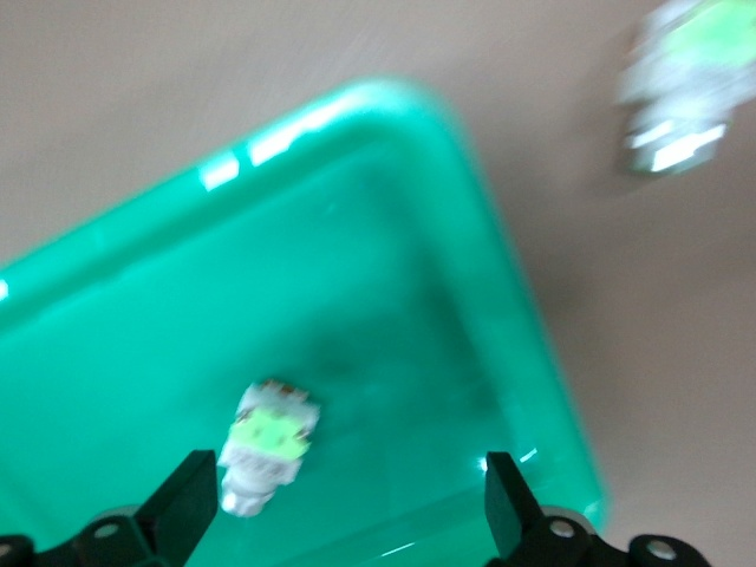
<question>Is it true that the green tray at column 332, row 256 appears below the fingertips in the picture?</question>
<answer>No.</answer>
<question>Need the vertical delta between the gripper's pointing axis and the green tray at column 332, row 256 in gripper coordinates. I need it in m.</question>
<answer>Up by 0.072 meters.</answer>
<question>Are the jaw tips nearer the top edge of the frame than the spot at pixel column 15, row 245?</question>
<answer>No.</answer>
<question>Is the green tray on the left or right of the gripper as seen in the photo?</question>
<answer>Left.</answer>
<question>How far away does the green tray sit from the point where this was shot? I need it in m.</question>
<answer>Around 0.219 meters.</answer>
